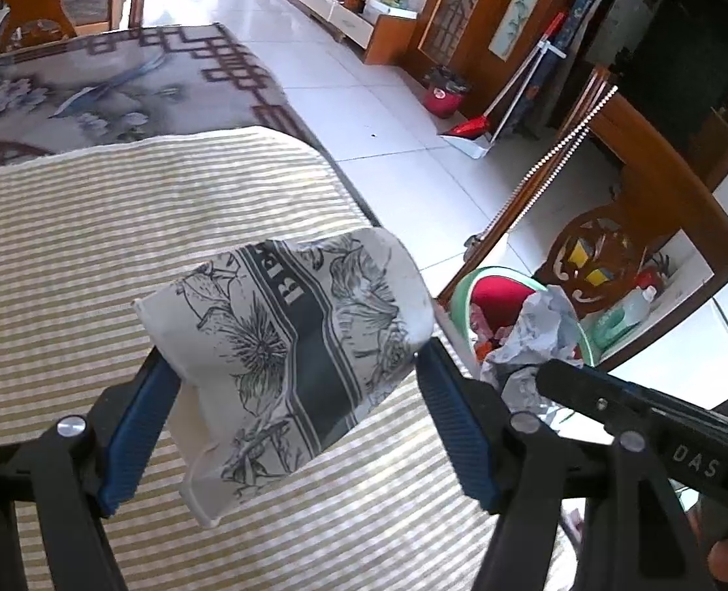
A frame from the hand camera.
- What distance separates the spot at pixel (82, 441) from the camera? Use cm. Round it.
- Approximately 6 cm.
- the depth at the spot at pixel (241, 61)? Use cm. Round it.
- Roughly 49 cm.
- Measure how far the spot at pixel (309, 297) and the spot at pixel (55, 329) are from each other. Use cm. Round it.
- approx 24 cm
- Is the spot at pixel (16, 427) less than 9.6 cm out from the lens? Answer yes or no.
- no
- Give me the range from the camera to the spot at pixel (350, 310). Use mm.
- Close to 105 mm.
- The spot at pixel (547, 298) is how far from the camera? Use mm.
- About 195 mm from the camera.
